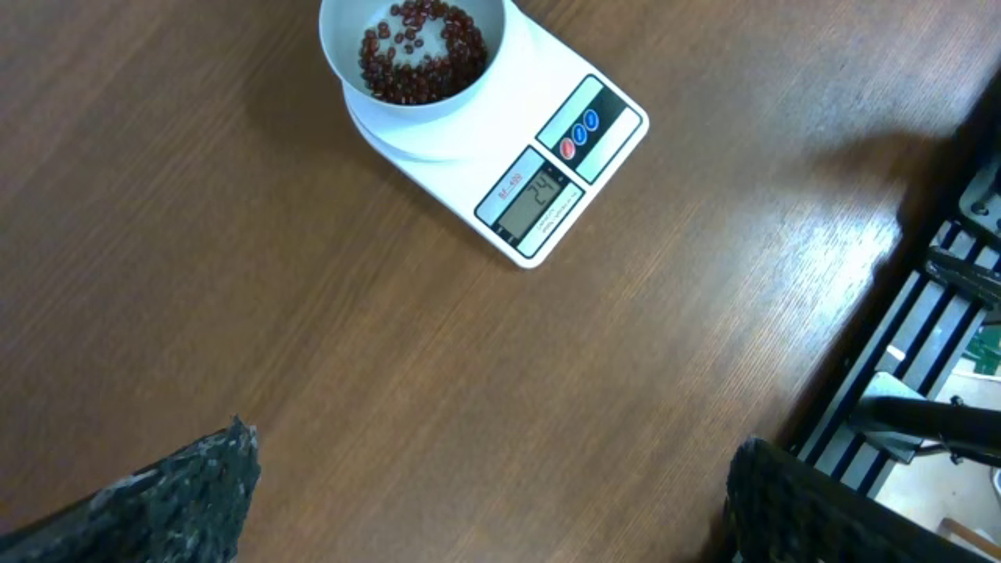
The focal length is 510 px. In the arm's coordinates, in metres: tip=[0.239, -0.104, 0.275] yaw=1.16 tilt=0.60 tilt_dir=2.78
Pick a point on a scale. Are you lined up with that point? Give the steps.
Scale: pixel (556, 157)
Going straight down, the gripper lands at: (509, 380)
Offset right in the picture ≈ 0.033 m
Offset up in the picture ≈ 0.166 m
Picture right, in the arm's axes = (cos(yaw), sin(yaw)) = (cos(1.16), sin(1.16)) = (0.399, 0.917)
Picture up, in the arm's axes = (-sin(yaw), cos(yaw)) = (-0.917, 0.399)
Move = offset right × picture right + offset up × picture up = 0.033 × (0.399, 0.917) + 0.166 × (-0.917, 0.399) = (-0.139, 0.096) m
Target = tip + move = (0.239, -0.104) + (-0.139, 0.096) = (0.100, -0.008) m
Length of the move = √((-0.139)² + 0.096²) = 0.169 m
Lined up (within 0.02 m)? 0.169 ≥ 0.02, so no
